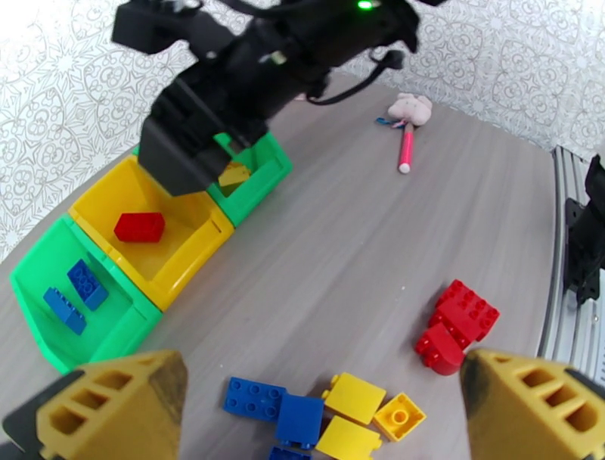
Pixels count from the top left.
If you read the image row by row starting at the top edge, which of the blue brick seen at (93,294) or the blue lego seen at (252,399) comes up first?
Answer:
The blue brick
Which way would a fan aimed from the blue lego seen at (252,399) at the blue brick seen at (93,294) push the air, left or right as seen by the camera?
Answer:
Left
To slide the blue brick seen at (93,294) toward the blue lego seen at (252,399), which way do I push it, left or right, from the camera's view?
Answer:
Right
